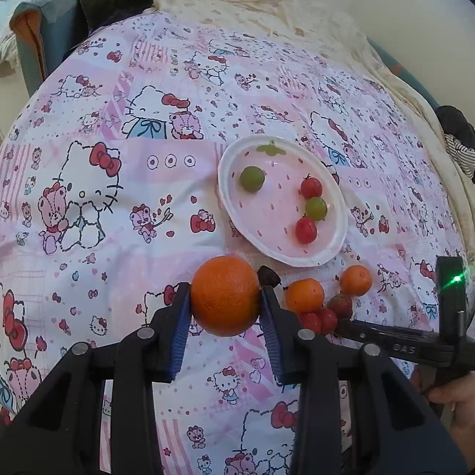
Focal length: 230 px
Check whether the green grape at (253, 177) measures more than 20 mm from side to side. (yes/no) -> Yes.
